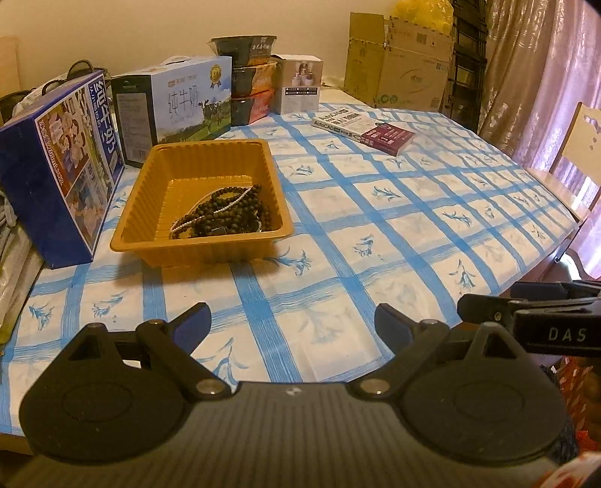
### Depth estimate for pixel (x=147, y=333), please. Report lengths in cm. Round it. Reply in plain English.
In camera coordinates, pixel (x=147, y=333) has a depth of 8 cm.

### Between pixel (x=435, y=242) and pixel (x=470, y=318), which is at greater depth? Reply in plain English.
Of pixel (x=435, y=242) and pixel (x=470, y=318), the one farther from the camera is pixel (x=435, y=242).

### Let me know the depth of pixel (x=315, y=208). Report lengths in cm. Round it. Reply in plain English.
Seen from the camera, pixel (x=315, y=208) lies at a depth of 45 cm.

### I'm trying to figure out if pixel (x=262, y=187) or pixel (x=140, y=198) is closer to the camera. Which? Reply in plain English.
Weighing pixel (x=262, y=187) against pixel (x=140, y=198) for camera distance, the nearer is pixel (x=140, y=198).

### Say the depth of pixel (x=508, y=393). Report lengths in cm. Round it. Reply in plain English.
Seen from the camera, pixel (x=508, y=393) lies at a depth of 4 cm.

